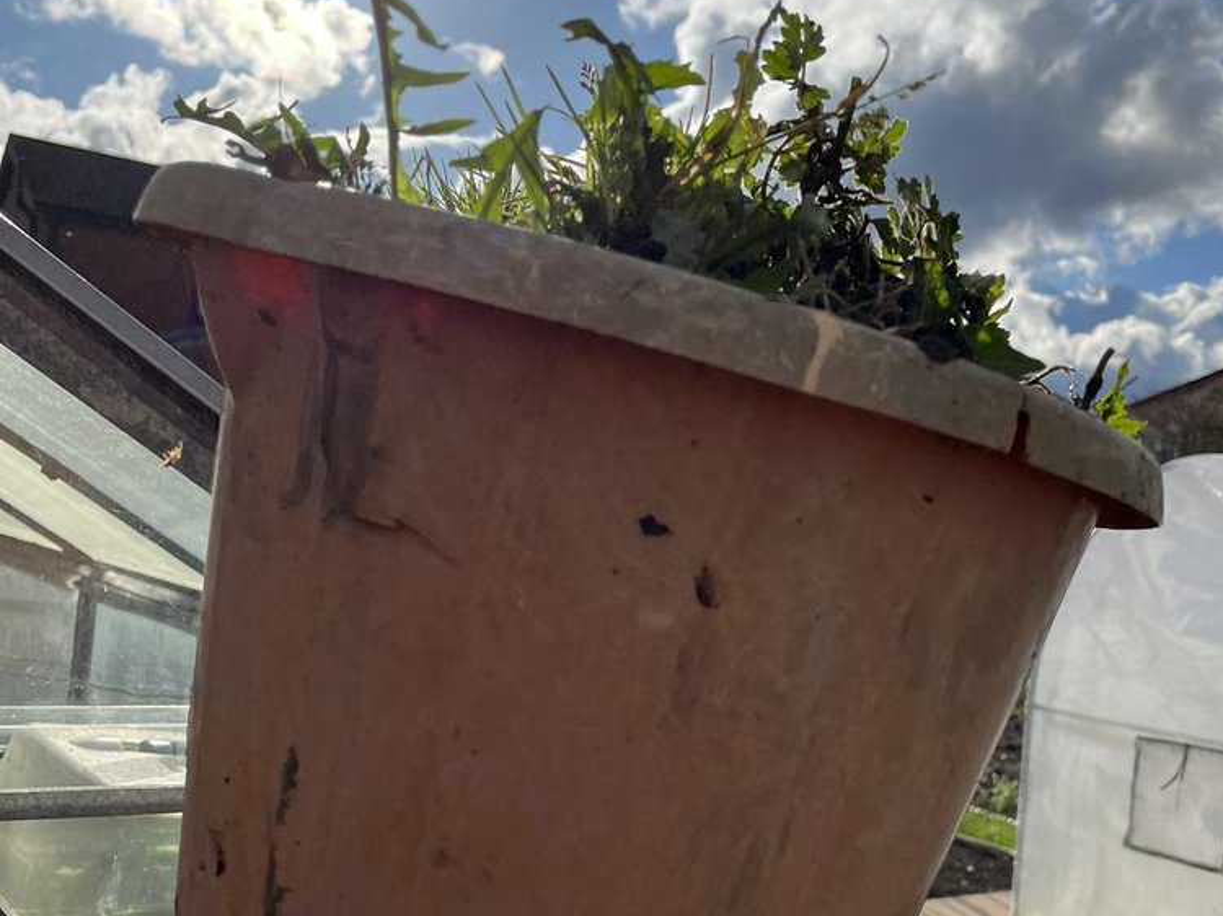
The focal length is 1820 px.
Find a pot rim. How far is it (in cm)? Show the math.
Position in the image: (657, 320)
Endpoints: (157, 171), (1158, 468)
Apparent span = √((1158 − 157)² + (468 − 171)²) = 1044 px
Physical span ≈ 30.4 cm
Depth = focal length × physical span / apparent span = 1820 × 30.4 / 1044 = 53.0 cm
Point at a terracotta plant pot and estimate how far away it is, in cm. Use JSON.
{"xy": [586, 682], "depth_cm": 55.1}
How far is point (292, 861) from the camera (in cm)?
56.9
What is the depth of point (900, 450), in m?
0.558
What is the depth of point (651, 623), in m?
0.551
